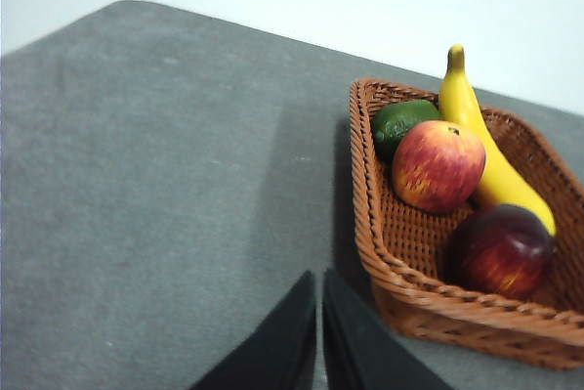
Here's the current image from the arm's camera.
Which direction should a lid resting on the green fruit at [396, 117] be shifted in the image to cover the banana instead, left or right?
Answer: right
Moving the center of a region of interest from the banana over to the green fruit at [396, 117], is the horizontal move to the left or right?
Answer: left
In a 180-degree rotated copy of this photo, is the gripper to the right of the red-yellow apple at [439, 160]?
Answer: yes
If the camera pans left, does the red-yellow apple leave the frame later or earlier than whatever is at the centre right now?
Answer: earlier
